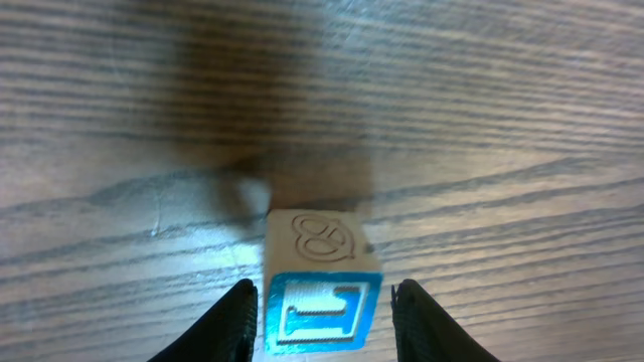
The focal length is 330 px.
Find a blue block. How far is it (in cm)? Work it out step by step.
Location: (320, 303)
Opposite edges: (267, 312), (374, 312)
Size in pixels = 374 − 267 = 107 px
True size ≈ 2.9 cm
Depth = focal length × true size / size in pixels = 330 × 2.9 / 107 = 8.9 cm
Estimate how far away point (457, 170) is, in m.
0.110
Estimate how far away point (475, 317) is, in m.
0.147
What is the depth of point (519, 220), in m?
0.125
